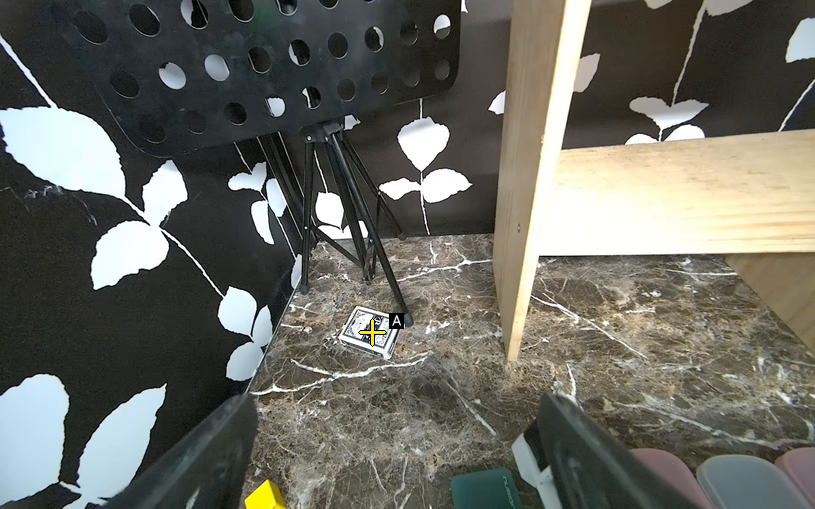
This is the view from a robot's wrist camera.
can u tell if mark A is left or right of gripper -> left
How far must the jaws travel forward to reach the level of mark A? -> 11.8in
